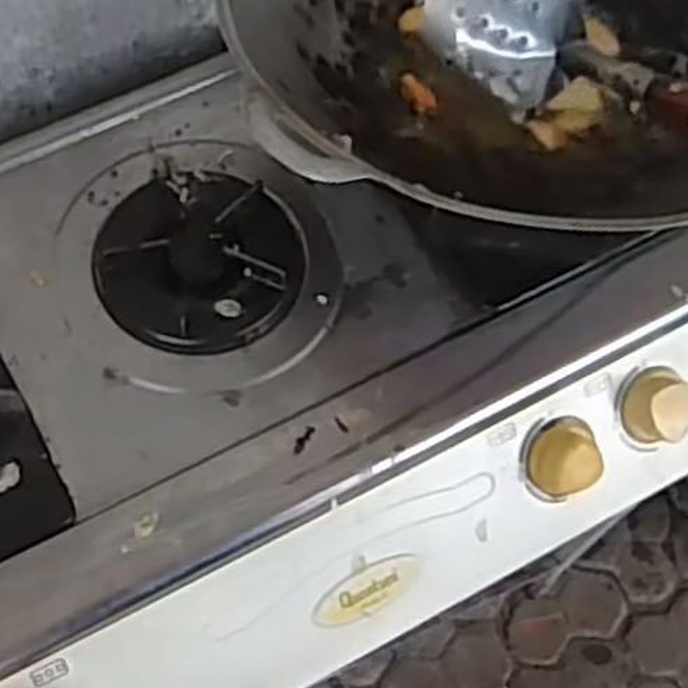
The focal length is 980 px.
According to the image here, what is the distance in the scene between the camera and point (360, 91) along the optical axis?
66.0 cm

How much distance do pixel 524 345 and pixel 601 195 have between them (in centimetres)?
10.4

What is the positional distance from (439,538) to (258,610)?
0.133m

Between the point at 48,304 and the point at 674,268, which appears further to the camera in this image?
the point at 674,268

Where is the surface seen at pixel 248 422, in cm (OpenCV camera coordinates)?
(-6.0, 4.9, 61.2)

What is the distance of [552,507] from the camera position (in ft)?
2.267

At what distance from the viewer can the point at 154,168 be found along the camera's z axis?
68.3cm

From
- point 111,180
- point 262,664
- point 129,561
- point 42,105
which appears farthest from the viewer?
point 42,105

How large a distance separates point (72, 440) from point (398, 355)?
215mm

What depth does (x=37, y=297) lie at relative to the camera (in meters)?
0.644

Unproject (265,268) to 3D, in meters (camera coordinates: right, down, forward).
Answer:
(-0.052, -0.048, 0.647)

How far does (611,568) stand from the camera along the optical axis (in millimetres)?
1485

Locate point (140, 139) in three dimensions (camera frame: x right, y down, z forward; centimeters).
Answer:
(-14.7, -14.6, 71.9)

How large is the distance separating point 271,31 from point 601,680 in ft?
3.698

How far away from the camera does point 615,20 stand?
72.7 centimetres

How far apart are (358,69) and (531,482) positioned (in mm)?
298

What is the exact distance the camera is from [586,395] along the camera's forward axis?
2.254ft

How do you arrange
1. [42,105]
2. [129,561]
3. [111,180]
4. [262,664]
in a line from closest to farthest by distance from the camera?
[129,561] < [262,664] < [111,180] < [42,105]

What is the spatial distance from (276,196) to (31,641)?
331 mm

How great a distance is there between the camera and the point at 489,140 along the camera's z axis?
66.5 centimetres

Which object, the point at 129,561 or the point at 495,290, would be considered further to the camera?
the point at 495,290

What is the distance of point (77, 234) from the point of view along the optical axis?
26.31 inches
